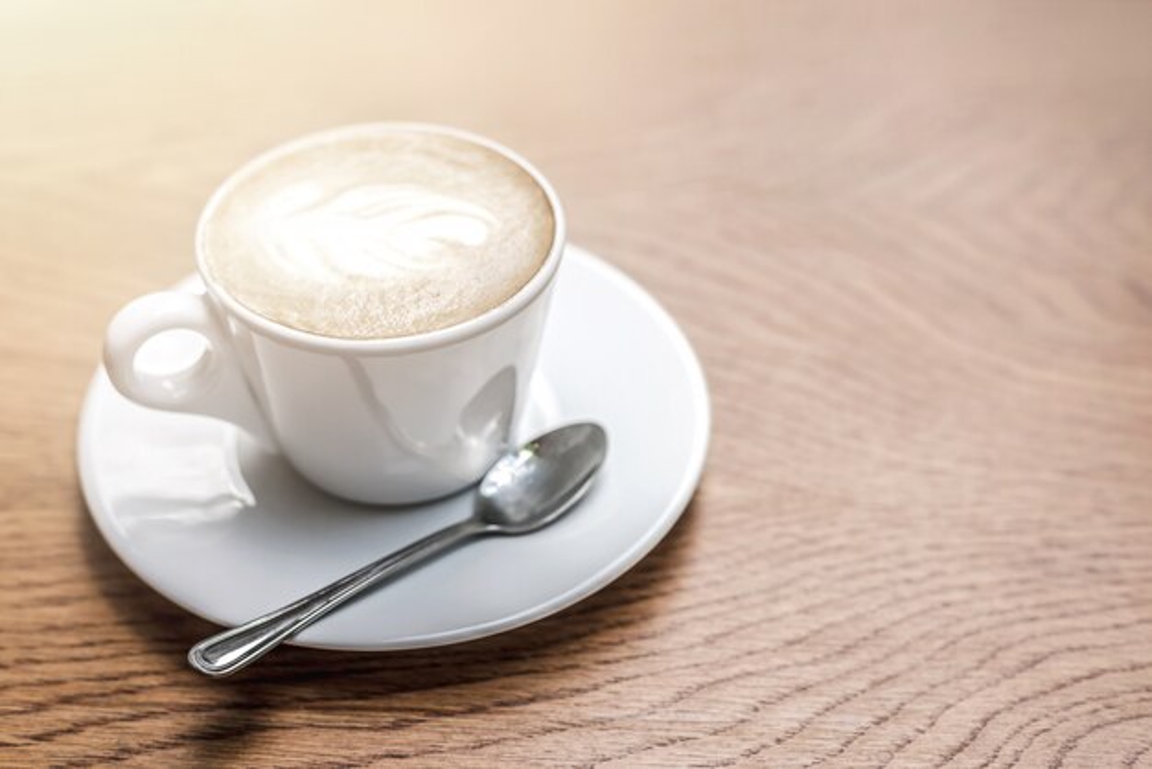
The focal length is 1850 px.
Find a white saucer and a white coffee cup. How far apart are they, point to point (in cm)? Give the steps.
White saucer: at (317, 539), depth: about 47.0 cm
White coffee cup: at (348, 383), depth: about 44.6 cm
Gap across the image: about 4.1 cm
Depth gap = 47.0 - 44.6 = 2.4 cm
Straight-line distance = sqrt(gap across the image^2 + depth gap^2) = sqrt(4.1^2 + 2.4^2) = 4.8 cm
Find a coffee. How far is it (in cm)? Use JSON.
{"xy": [378, 234], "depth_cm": 47.1}
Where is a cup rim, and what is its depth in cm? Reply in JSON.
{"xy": [409, 339], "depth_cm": 43.6}
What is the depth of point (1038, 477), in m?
0.502
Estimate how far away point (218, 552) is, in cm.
45.9
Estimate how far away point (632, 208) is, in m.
0.603
